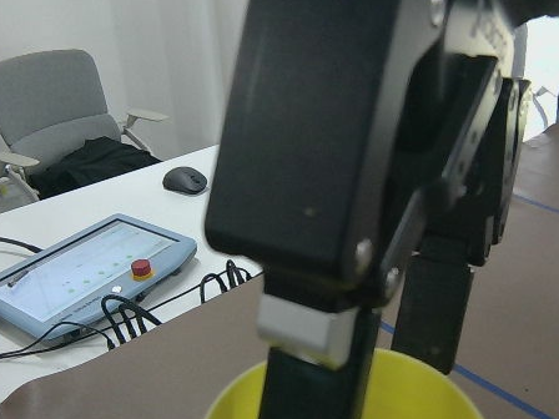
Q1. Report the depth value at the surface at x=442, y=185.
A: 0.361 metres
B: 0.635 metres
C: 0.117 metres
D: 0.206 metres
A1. C

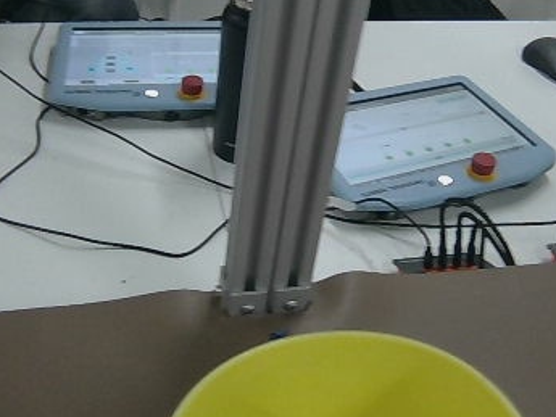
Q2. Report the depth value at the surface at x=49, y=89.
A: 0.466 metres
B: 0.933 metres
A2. B

